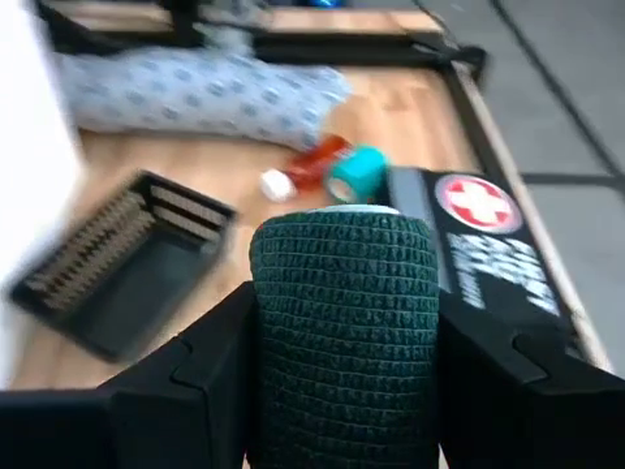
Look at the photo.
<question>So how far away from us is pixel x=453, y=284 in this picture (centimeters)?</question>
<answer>31.1 cm.</answer>
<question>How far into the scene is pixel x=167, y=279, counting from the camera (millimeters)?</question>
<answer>381 mm.</answer>
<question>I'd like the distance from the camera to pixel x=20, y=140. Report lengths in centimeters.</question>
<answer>34.3 cm.</answer>
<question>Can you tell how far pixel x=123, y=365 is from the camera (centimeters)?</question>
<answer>32.4 cm.</answer>
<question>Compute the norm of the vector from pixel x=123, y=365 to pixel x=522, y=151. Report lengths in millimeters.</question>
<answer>1923 mm.</answer>
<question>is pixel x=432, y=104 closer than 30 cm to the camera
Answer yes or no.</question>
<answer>No.</answer>
